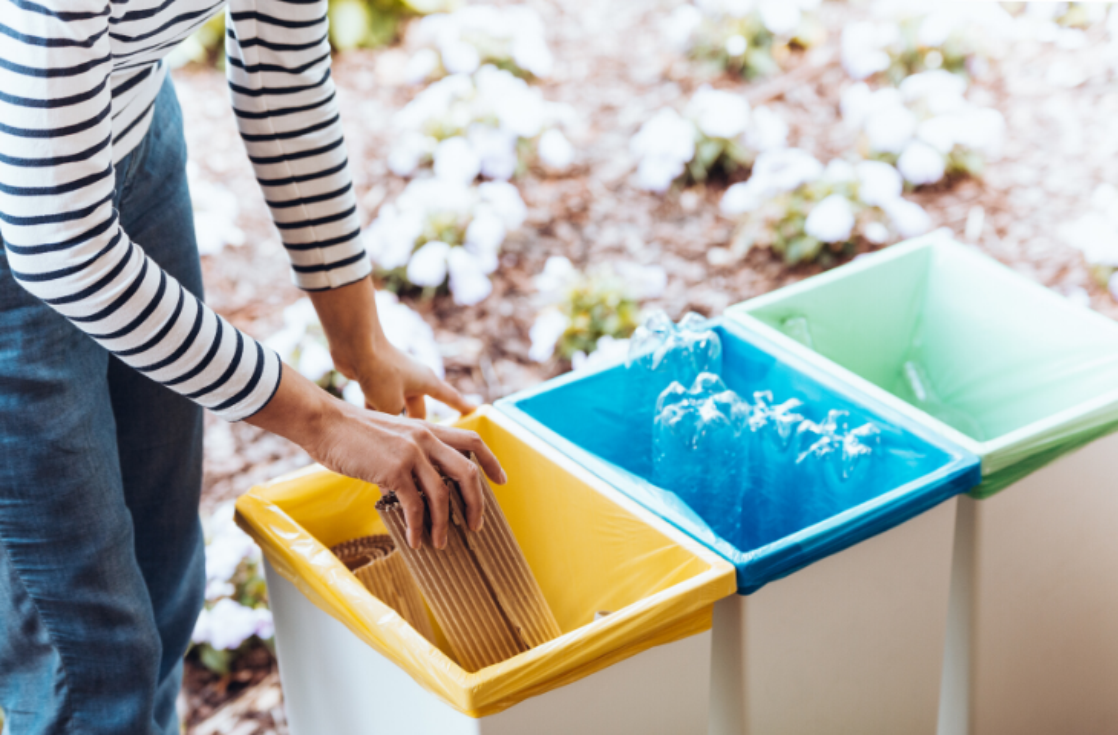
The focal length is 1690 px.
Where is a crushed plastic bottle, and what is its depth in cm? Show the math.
Pixel: (665, 366)
Edges: (637, 467), (696, 314)
Apparent span = √((696 − 637)² + (467 − 314)²) = 164 px
Physical span ≈ 14.9 cm
Distance from the camera = focal length × physical span ÷ apparent span = 1690 × 14.9 ÷ 164 = 153.5 cm
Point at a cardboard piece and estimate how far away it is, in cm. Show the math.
Pixel: (475, 582)
Edges: (394, 493), (523, 651)
Apparent span = √((523 − 394)² + (651 − 493)²) = 204 px
Physical span ≈ 15.9 cm
Distance from the camera = focal length × physical span ÷ apparent span = 1690 × 15.9 ÷ 204 = 131.7 cm
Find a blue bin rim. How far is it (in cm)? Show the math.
Pixel: (815, 533)
Edges: (493, 405), (971, 487)
Apparent span = √((971 − 493)² + (487 − 405)²) = 485 px
Physical span ≈ 38.0 cm
Distance from the camera = focal length × physical span ÷ apparent span = 1690 × 38.0 ÷ 485 = 132.4 cm
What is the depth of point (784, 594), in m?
1.315
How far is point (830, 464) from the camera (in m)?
1.444
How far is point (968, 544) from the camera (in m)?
1.429
